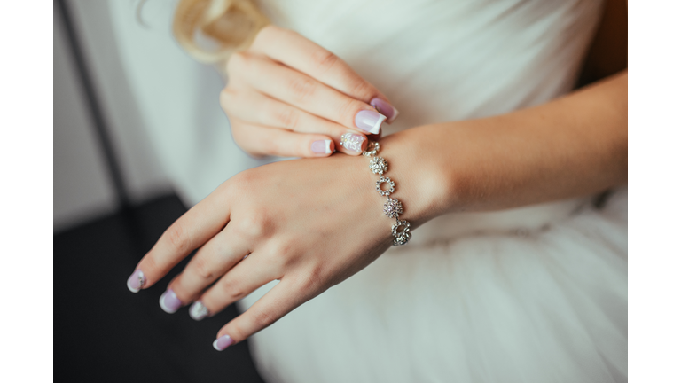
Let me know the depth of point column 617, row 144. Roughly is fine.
Maybe 29 cm.
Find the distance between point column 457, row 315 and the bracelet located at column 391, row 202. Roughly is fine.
My estimate is 9 cm.
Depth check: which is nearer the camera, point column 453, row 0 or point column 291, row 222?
Point column 291, row 222 is in front.
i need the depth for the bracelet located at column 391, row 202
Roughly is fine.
25 cm from the camera.
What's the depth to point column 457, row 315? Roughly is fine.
Roughly 28 cm from the viewpoint.
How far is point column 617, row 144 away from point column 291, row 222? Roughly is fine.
~22 cm
